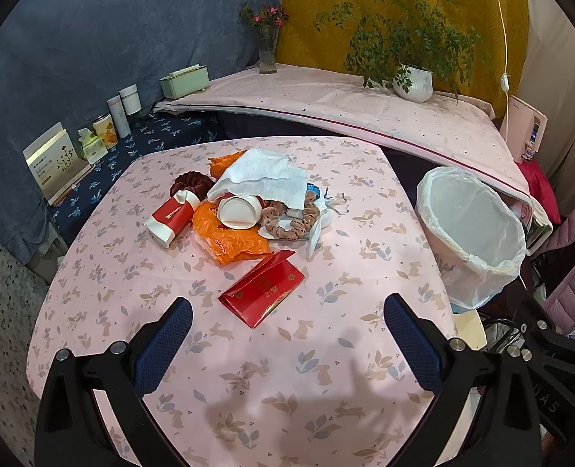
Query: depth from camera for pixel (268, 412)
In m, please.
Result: 0.181m.
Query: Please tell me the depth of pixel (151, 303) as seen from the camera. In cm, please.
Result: 26.6cm.
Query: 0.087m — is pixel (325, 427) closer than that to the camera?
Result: Nope.
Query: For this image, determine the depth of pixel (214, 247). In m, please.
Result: 0.295m.
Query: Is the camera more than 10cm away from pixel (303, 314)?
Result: Yep.
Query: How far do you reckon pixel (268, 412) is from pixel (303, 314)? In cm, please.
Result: 11.9cm.
